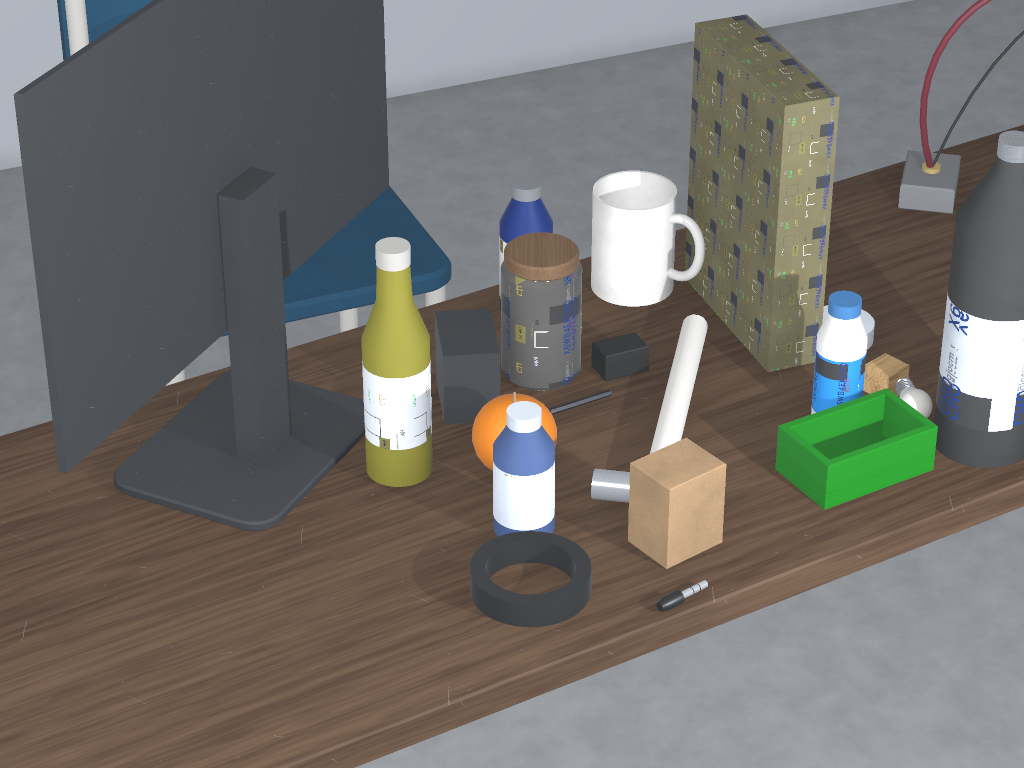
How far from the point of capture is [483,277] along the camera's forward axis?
435.6cm

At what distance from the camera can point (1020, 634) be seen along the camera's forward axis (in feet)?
11.534

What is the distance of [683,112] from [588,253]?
1.939ft

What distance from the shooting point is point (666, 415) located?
2.299 m

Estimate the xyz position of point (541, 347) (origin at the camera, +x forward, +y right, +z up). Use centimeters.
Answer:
(234.7, 2.8, 3.4)

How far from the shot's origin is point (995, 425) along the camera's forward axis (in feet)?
7.366

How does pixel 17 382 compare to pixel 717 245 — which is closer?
pixel 717 245

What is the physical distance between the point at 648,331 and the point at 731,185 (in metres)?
0.173

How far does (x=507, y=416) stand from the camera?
2127 millimetres

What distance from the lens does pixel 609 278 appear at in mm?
2503

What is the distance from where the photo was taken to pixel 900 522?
220.0cm

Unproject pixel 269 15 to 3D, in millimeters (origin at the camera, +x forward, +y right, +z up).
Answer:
(2131, -206, 313)

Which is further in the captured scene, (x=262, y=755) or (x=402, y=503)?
(x=402, y=503)

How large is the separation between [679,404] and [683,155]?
2474 millimetres

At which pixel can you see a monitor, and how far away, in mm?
(201, 235), 2116 mm

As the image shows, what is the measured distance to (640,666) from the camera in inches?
136.09

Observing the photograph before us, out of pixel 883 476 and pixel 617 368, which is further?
pixel 617 368

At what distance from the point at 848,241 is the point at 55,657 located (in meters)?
1.000
